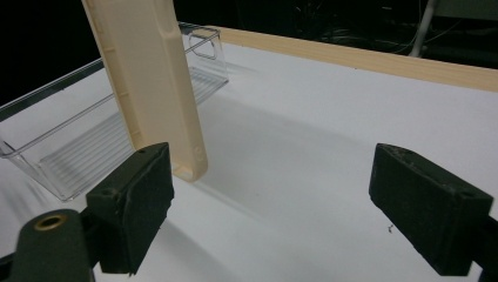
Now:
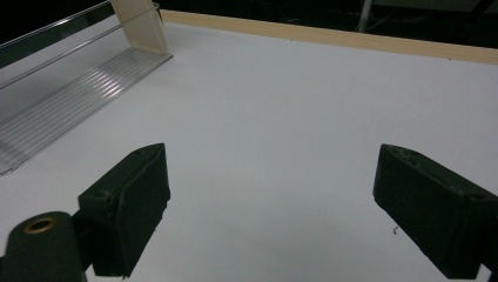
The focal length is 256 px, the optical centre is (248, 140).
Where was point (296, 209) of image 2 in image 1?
out of view
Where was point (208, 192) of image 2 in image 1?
[269, 251]
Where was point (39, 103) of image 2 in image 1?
[100, 125]
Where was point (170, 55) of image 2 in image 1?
[226, 80]
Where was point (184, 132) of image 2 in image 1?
[242, 172]
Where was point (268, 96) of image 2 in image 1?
[333, 137]
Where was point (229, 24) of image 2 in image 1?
[285, 45]
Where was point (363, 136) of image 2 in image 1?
hidden
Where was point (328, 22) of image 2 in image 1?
[379, 34]
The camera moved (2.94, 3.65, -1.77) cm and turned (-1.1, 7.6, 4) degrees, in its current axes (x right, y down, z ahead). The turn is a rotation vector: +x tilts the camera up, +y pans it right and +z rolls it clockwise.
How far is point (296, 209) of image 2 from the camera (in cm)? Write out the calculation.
In image 1: out of view, so can't triangulate
Estimated depth ≈ 19.4 cm
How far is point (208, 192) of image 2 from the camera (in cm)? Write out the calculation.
In image 1: (269, 251)
Lens distortion: small
With the camera's turn undone = (269, 251) rotated by (1.1, -7.6, -4) degrees = (242, 244)
Parallax in y = 244 - 192 = 52 px
Pixels from centre = 244 - 140 = 104 px
Depth = (focal length · move down - pixels from centre · move ahead) / parallax = (256 · 3.65 - 104 · (-1.77)) / 52 = (934.4 - (-184.08)) / 52 = 1118.48 / 52 = 21.5 cm
